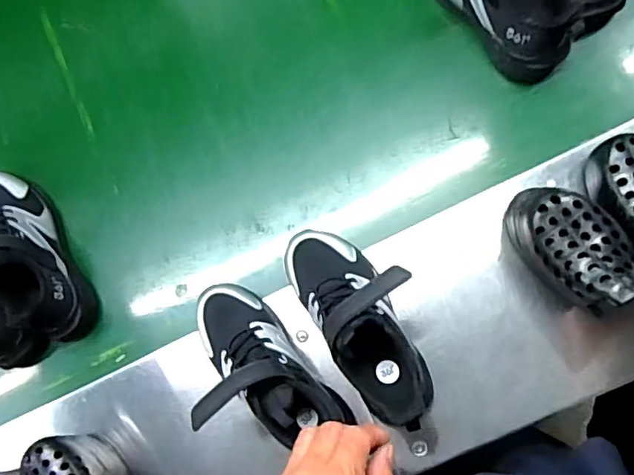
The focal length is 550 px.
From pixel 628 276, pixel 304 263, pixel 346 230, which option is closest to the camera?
pixel 628 276

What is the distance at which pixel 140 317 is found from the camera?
63.6 centimetres

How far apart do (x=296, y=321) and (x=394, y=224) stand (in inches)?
6.24

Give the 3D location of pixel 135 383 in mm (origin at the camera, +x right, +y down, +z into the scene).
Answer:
(-205, 166, 597)

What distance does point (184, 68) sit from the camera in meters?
0.672

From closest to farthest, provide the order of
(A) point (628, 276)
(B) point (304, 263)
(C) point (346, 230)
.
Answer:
(A) point (628, 276) < (B) point (304, 263) < (C) point (346, 230)

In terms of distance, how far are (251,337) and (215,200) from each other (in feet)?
0.639

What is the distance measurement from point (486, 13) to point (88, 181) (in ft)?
1.610

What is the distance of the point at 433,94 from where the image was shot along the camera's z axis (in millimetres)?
639

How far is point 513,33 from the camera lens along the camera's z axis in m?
0.590

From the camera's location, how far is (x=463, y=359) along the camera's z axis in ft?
1.878

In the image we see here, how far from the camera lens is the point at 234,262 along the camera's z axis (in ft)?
2.089

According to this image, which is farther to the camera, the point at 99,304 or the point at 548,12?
the point at 99,304

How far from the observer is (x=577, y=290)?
0.493 meters

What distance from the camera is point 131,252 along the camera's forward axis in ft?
2.126

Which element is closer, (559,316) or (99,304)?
(559,316)

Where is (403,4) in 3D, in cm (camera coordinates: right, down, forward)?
(9.8, -26.6, 65.9)

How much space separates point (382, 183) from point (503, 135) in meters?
0.147

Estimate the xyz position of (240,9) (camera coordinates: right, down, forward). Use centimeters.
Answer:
(-9.3, -27.1, 67.9)

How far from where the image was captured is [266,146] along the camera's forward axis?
653 mm

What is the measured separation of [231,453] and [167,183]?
324 mm

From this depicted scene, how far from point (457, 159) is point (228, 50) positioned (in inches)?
11.74

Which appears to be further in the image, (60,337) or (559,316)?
(60,337)
